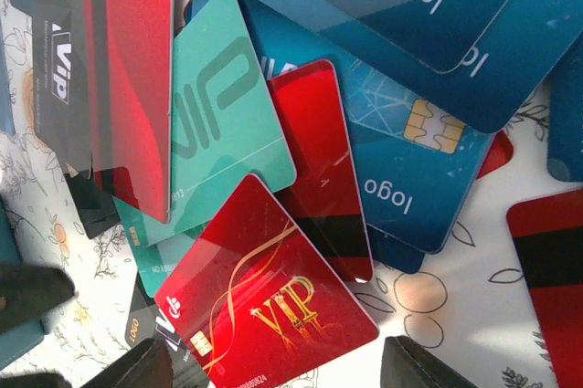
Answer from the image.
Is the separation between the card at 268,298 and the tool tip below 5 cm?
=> Yes
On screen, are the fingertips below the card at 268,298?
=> Yes
